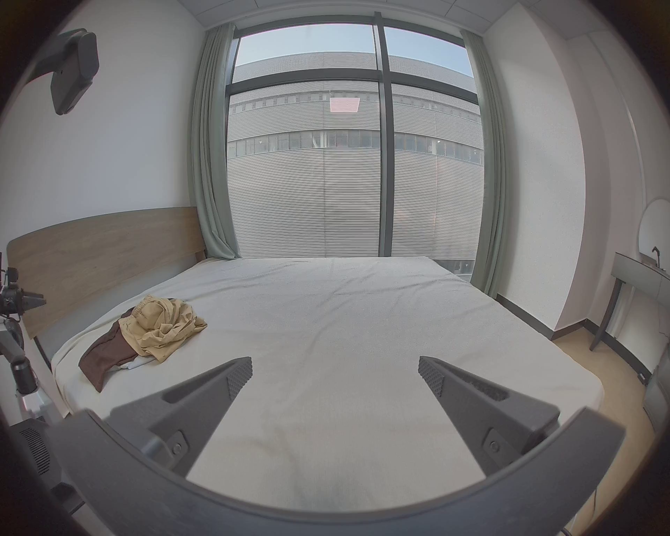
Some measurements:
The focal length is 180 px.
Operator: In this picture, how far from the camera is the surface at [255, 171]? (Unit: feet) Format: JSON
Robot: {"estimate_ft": 4.4}
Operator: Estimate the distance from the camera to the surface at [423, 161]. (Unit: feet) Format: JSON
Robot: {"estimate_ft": 4.2}
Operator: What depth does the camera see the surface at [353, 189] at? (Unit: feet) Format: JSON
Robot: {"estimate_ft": 4.7}
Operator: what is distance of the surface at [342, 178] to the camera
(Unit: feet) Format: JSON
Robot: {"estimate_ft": 4.6}
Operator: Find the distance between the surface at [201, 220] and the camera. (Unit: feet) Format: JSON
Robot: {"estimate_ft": 4.2}
